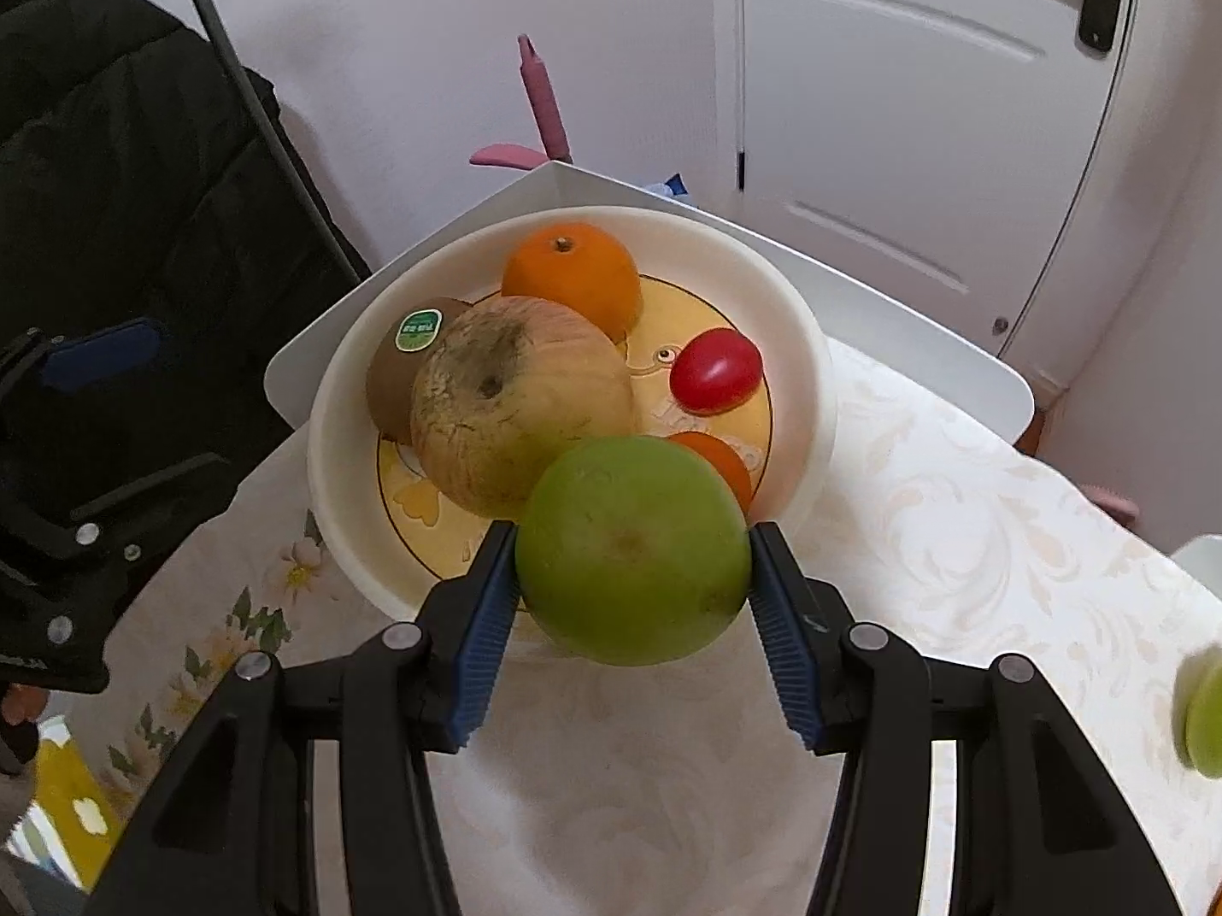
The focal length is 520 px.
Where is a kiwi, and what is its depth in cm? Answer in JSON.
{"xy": [413, 334], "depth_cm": 18.7}
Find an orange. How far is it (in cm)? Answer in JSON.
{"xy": [574, 265], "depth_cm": 19.4}
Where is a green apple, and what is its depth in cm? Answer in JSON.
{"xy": [631, 546], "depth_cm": 9.5}
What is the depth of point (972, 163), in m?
0.77
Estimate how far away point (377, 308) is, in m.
0.21
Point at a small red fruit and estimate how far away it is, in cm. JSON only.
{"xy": [716, 372], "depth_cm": 18.3}
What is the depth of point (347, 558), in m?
0.14
